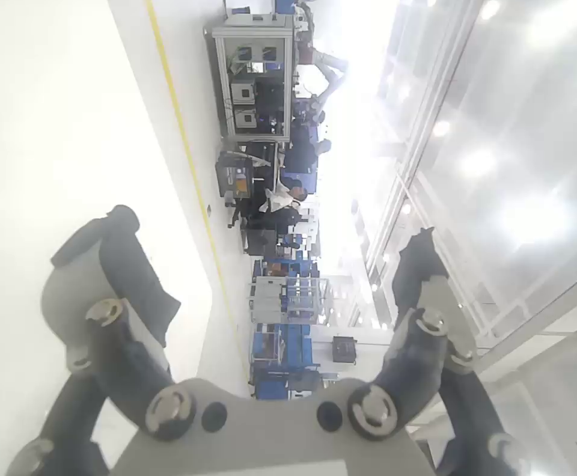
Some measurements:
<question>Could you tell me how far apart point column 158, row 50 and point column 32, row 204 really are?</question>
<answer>around 1.95 metres</answer>
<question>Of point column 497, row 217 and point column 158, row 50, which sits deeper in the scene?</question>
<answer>point column 497, row 217</answer>
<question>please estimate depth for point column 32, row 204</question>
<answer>around 0.27 metres</answer>
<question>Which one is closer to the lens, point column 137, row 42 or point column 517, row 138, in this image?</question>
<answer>point column 137, row 42</answer>
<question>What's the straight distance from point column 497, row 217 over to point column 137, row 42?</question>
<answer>around 4.62 metres</answer>
